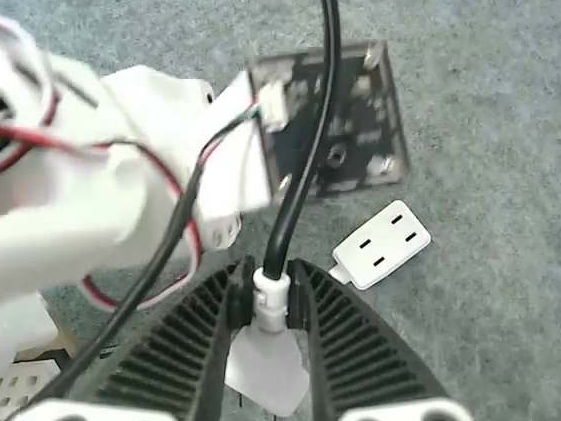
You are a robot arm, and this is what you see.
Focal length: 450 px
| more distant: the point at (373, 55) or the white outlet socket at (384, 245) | white outlet socket at (384, 245) |
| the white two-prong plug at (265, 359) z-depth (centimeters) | 13.3 |
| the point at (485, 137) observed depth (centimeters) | 27.5 |
